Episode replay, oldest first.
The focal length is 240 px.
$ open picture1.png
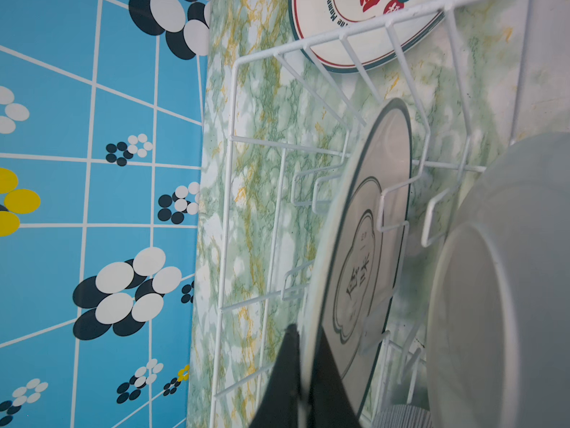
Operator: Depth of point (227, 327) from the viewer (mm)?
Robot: 449
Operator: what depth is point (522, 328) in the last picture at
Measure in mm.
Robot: 71
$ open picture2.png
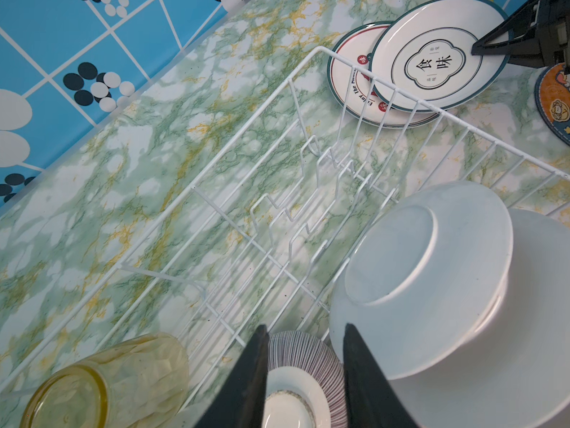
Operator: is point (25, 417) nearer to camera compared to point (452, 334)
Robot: No
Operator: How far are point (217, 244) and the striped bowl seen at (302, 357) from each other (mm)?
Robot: 172
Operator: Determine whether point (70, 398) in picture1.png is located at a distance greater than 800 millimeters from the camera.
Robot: No
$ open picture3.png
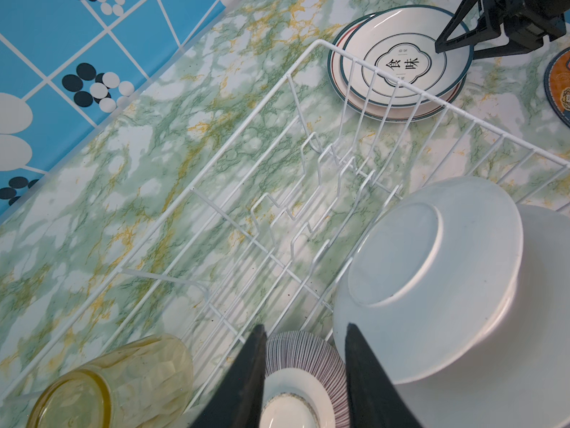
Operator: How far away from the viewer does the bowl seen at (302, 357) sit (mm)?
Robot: 220
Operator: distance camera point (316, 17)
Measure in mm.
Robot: 414
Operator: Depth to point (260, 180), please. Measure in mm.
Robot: 346
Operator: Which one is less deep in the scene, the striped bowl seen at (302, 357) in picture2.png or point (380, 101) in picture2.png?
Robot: striped bowl seen at (302, 357) in picture2.png
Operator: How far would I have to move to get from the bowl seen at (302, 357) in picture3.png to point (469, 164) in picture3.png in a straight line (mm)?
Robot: 302
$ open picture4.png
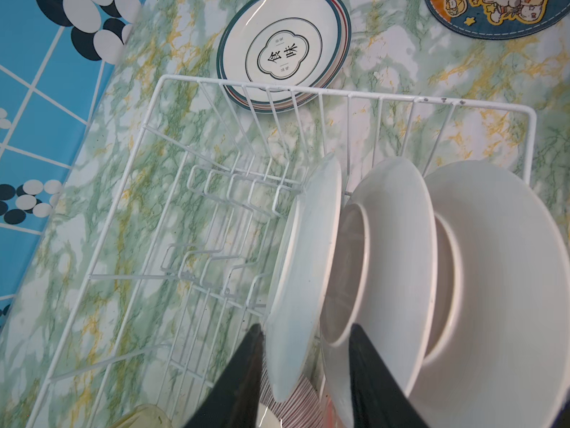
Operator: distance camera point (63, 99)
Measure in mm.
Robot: 453
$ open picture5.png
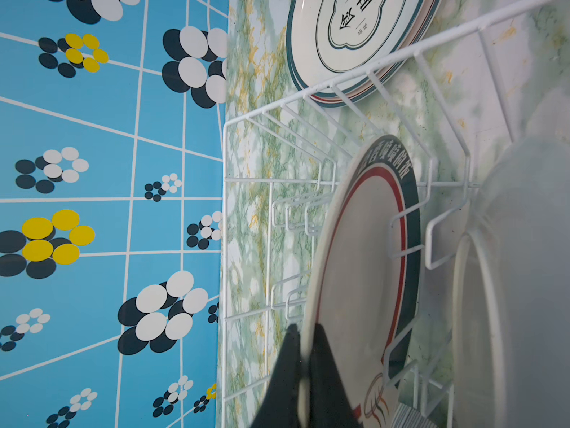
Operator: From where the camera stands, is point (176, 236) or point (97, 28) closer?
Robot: point (97, 28)
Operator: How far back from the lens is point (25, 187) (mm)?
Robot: 408
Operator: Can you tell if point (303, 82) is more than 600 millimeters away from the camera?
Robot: No
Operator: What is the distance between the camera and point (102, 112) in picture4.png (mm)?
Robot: 459
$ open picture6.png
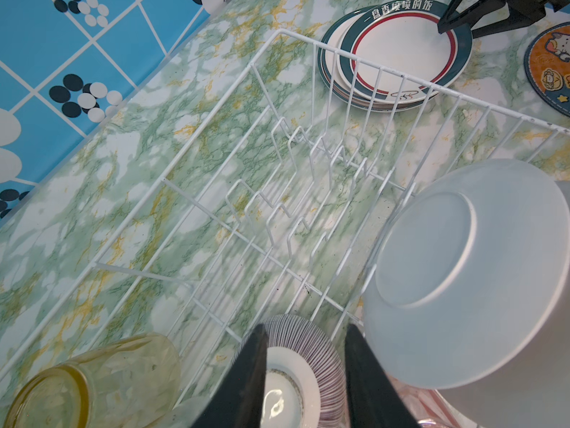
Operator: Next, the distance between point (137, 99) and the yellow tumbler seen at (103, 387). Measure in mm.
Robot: 404
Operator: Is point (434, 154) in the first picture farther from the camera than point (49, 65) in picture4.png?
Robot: No
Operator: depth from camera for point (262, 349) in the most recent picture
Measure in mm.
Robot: 87
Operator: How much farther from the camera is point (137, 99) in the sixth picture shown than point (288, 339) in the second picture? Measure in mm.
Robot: 197
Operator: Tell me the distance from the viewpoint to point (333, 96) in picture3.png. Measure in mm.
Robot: 364
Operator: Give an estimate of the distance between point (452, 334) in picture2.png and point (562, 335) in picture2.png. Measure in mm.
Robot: 58
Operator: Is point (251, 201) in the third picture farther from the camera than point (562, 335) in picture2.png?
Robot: Yes
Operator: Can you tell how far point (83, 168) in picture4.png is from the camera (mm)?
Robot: 447
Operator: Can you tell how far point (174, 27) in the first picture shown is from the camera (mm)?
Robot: 430
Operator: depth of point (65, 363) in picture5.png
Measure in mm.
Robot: 479
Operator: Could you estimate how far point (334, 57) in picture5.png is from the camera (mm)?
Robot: 262
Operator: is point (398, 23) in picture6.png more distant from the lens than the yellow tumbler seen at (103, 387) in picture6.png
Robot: Yes
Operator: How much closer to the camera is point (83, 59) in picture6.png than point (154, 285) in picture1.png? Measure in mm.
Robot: 132
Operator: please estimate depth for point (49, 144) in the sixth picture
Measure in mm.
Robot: 428
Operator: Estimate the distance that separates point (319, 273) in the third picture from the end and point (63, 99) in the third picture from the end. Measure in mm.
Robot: 572
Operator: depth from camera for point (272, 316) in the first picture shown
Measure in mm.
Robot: 360
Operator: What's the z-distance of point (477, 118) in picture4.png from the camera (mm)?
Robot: 255
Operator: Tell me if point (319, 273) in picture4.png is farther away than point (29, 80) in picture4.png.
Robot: No
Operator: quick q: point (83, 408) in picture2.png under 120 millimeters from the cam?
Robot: No
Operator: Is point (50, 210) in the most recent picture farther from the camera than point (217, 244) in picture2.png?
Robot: Yes
